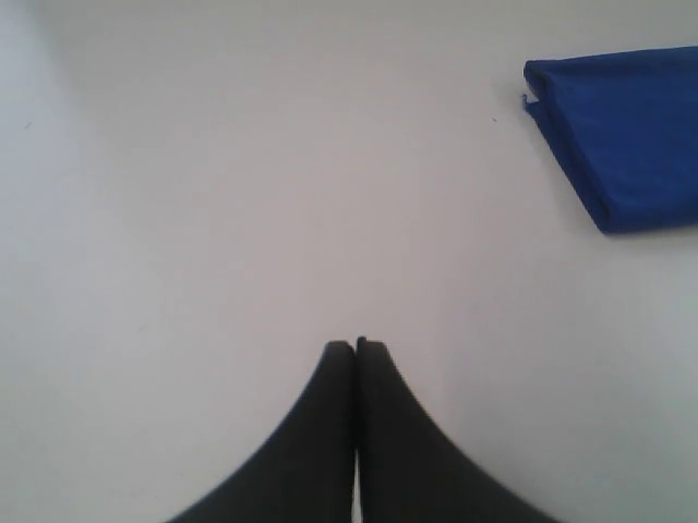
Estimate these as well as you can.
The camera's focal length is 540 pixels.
camera depth of the blue towel at (628, 136): 13.8 inches
pixel (291, 38) distance from lens: 20.2 inches
camera range to pixel (264, 455): 2.9 inches
straight-line distance pixel (29, 168) to the blue towel at (628, 136): 16.2 inches
pixel (185, 400) z distance from camera: 9.8 inches
